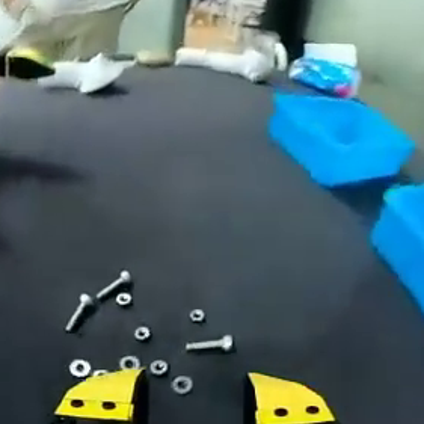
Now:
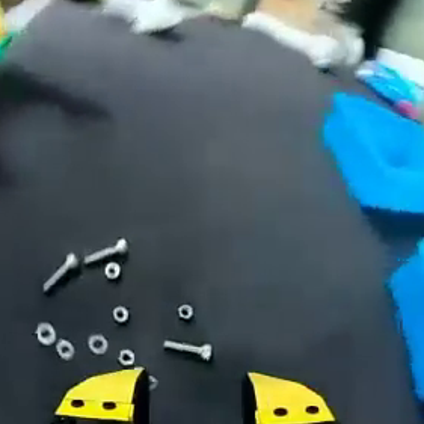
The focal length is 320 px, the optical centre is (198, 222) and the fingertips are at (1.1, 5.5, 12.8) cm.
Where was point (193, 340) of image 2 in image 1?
[212, 336]
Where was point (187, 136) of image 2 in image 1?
[155, 172]
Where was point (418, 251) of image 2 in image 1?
[386, 203]
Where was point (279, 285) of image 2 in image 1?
[273, 274]
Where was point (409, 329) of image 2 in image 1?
[405, 275]
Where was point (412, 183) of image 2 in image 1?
[367, 152]
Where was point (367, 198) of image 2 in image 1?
[329, 178]
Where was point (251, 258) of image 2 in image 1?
[240, 258]
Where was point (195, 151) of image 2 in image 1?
[164, 183]
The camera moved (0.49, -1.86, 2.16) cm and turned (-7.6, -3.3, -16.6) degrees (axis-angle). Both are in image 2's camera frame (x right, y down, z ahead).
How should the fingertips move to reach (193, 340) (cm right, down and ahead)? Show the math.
Same point in image 1: (212, 336)
Lens distortion: small
With the camera's turn undone = (212, 336) rotated by (7.6, 3.3, 16.6) degrees = (203, 293)
Shift in y = 293 - 340 = -47 px
Pixels from centre = 293 - 222 = 71 px
Depth = (focal length · move down - pixels from centre · move ahead) / shift = (320 · (-1.86) - 71 · 2.16) / (-47) = (-595.2 - 153.36) / (-47) = -748.56 / (-47) = 15.9 cm
Right of the camera ≈ -0.3 cm
Down from the camera ≈ 6.2 cm
Offset = (right, down, depth) - fingertips = (-0.3, 6.2, 15.9) - (1.1, 5.5, 12.8) = (-1.4, 0.7, 3.1) cm
Is that point where the fingertips would close? no
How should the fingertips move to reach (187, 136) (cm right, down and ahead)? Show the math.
Same point in image 1: (155, 172)
Lens distortion: too large to triangulate
Depth ≈ 25.7 cm
Right of the camera ≈ -0.9 cm
Down from the camera ≈ -7.1 cm
Offset = (right, down, depth) - fingertips = (-0.9, -7.1, 25.7) - (1.1, 5.5, 12.8) = (-2.0, -12.6, 12.9) cm
Is that point where the fingertips would close? no
